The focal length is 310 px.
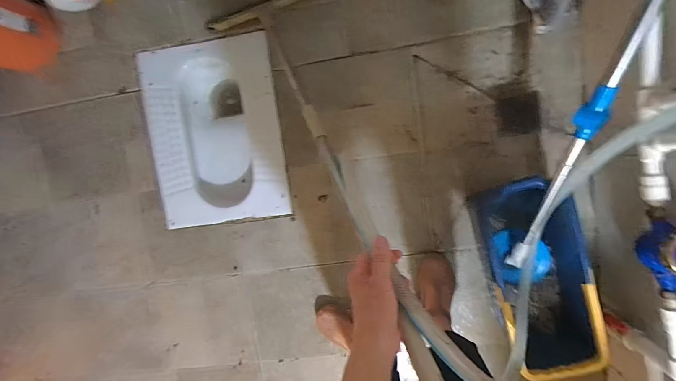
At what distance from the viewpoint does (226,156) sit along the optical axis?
1.051 meters

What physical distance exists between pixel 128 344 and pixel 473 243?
3.591 ft

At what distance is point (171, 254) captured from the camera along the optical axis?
1016 millimetres

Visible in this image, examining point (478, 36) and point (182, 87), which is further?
point (182, 87)

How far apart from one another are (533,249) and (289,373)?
32.06 inches

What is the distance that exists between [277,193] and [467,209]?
1.819 feet

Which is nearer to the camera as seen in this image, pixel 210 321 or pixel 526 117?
pixel 526 117

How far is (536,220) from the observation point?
71.6cm

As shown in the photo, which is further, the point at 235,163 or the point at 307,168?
the point at 235,163

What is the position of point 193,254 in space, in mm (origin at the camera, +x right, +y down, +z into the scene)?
(-468, 208, 1014)

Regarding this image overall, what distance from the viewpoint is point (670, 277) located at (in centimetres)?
59.8

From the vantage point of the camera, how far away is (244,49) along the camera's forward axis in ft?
2.828

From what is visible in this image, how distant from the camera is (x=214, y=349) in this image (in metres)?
1.002

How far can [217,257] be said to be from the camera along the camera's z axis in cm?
98.9

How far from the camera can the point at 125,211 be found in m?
0.966

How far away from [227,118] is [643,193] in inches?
43.61

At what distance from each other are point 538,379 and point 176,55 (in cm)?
127.4

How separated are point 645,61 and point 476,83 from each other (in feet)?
1.112

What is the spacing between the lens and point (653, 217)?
1.987 ft

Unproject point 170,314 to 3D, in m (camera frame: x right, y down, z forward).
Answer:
(-0.539, 0.398, 1.011)

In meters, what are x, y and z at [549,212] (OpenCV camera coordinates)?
(0.469, 0.050, 0.694)
